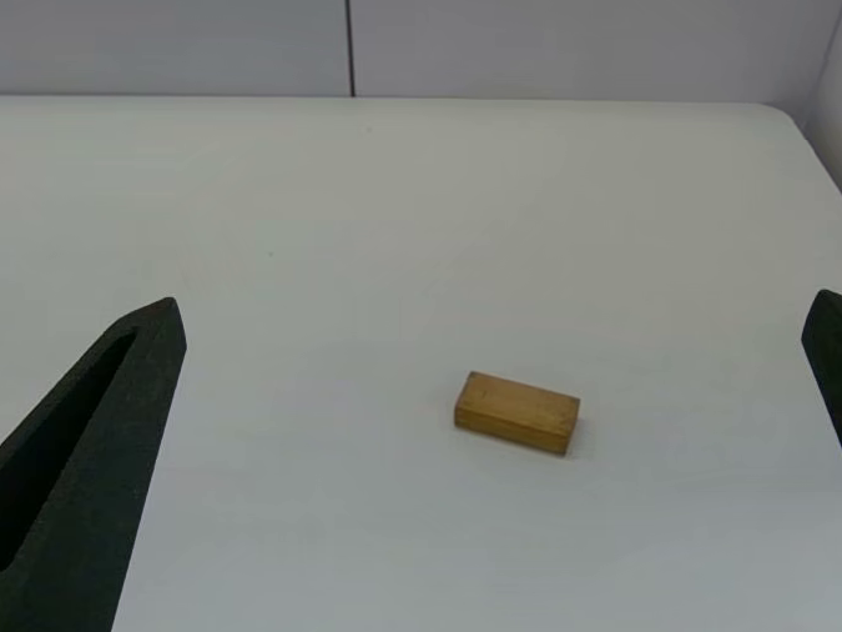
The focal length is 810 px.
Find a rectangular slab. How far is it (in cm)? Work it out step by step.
Location: (515, 411)
Opposite edges: (458, 397), (573, 428)
Span in the image = √((573 - 458)² + (428 - 397)²) = 119 px
Real span ≈ 5.5 cm
Distance from the camera = focal length × real span / span in the image = 810 × 5.5 / 119 = 37.4 cm
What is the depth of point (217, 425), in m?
0.39
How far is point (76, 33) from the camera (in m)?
0.64
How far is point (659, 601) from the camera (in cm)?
31.6
